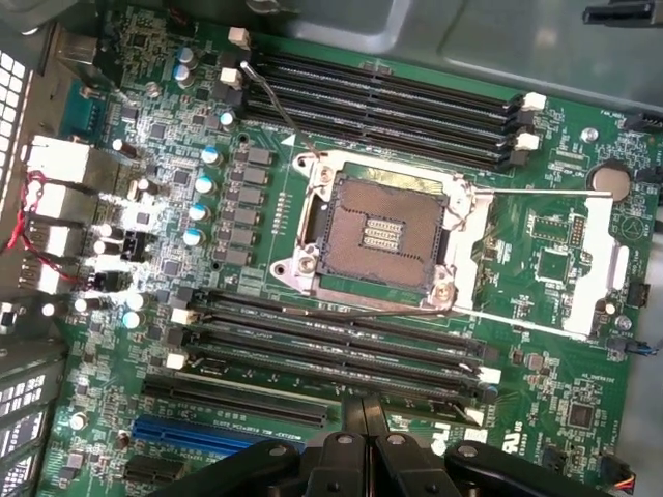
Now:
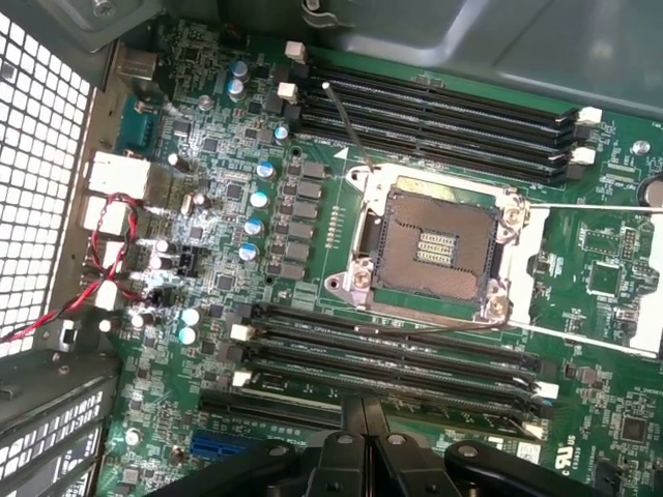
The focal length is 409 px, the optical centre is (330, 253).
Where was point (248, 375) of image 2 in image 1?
[183, 358]
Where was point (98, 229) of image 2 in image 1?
[34, 211]
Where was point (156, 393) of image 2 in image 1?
[103, 378]
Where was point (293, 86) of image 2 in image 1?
[236, 71]
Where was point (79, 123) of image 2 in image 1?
[13, 106]
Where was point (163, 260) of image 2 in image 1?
[107, 245]
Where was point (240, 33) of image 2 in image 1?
[186, 19]
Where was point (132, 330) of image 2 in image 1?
[78, 315]
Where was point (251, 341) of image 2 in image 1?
[193, 325]
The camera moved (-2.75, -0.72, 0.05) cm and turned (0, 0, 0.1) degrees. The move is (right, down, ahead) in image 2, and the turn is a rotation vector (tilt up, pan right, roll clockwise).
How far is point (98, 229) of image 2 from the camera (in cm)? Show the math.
Same point in image 1: (34, 211)
Lens distortion: small
Without the rotation = (34, 211) rotated by (0, 0, -0.1) degrees = (34, 212)
Disparity in x = 34 - 98 = -64 px
Pixels from centre = 34 - 330 = -296 px
Depth = (focal length * move right - pixels from centre * move ahead) / disparity = (409 * (-2.75) - (-296) * 0.05) / (-64) = (-1124.75 - (-14.8)) / (-64) = -1109.95 / (-64) = 17.3 cm
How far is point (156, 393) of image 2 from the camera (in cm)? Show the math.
Same point in image 1: (103, 378)
Lens distortion: small
Without the rotation = (103, 378) rotated by (0, 0, -0.1) degrees = (103, 378)
Disparity in x = 103 - 156 = -53 px
Pixels from centre = 103 - 330 = -227 px
Depth = (focal length * move right - pixels from centre * move ahead) / disparity = (409 * (-2.75) - (-227) * 0.05) / (-53) = (-1124.75 - (-11.35)) / (-53) = -1113.4 / (-53) = 21.0 cm
